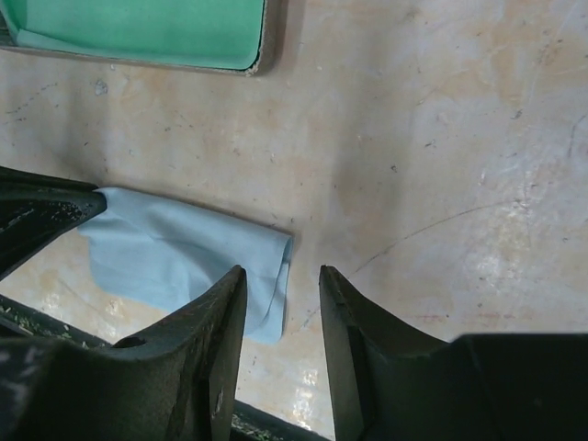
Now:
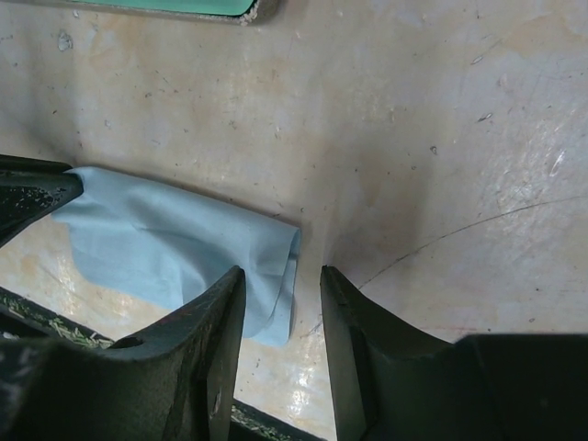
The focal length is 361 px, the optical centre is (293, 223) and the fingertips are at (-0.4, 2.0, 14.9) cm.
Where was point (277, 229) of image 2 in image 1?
[273, 237]
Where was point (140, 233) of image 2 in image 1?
[155, 243]
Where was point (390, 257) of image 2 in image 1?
[365, 257]
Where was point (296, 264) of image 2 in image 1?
[288, 267]
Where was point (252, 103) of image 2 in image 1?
[252, 135]
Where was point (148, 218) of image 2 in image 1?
[163, 229]
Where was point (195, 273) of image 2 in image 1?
[201, 278]
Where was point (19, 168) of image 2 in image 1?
[58, 186]
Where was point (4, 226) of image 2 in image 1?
[39, 236]
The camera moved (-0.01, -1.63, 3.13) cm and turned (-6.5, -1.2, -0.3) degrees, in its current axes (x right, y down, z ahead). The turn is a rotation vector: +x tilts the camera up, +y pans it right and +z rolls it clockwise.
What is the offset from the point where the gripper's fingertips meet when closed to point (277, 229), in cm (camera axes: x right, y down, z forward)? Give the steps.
In image 1: (273, 237)
Lens distortion: small
Corrected for the turn = (273, 237) rotated by (6.5, 1.2, 0.3) degrees = (281, 196)
Parallax in y = 196 - 229 = -33 px
Pixels from centre = 196 - 223 = -27 px
Depth = (focal length * move down - pixels from centre * move ahead) / parallax = (361 * (-1.63) - (-27) * 3.13) / (-33) = (-588.43 - (-84.51)) / (-33) = -503.92 / (-33) = 15.3 cm
Right of the camera = (x - centre x) * depth / focal length = (277 - 293) * 15.3 / 361 = -0.7 cm
Down from the camera = (y - centre y) * depth / focal length = (229 - 223) * 15.3 / 361 = 0.3 cm
Offset = (right, down, depth) - fingertips = (-0.7, 0.3, 15.3) - (-0.4, 2.0, 14.9) = (-0.3, -1.7, 0.4) cm
Between the fingers? no
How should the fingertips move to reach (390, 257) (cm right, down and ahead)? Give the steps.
In image 1: (365, 257)
Lens distortion: small
Corrected for the turn = (365, 257) rotated by (6.5, 1.2, 0.3) degrees = (373, 216)
Parallax in y = 216 - 257 = -41 px
Pixels from centre = 216 - 223 = -7 px
Depth = (focal length * move down - pixels from centre * move ahead) / parallax = (361 * (-1.63) - (-7) * 3.13) / (-41) = (-588.43 - (-21.91)) / (-41) = -566.52 / (-41) = 13.8 cm
Right of the camera = (x - centre x) * depth / focal length = (390 - 293) * 13.8 / 361 = 3.7 cm
Down from the camera = (y - centre y) * depth / focal length = (257 - 223) * 13.8 / 361 = 1.3 cm
Offset = (right, down, depth) - fingertips = (3.7, 1.3, 13.8) - (-0.4, 2.0, 14.9) = (4.1, -0.7, -1.1) cm
Between the fingers? maybe
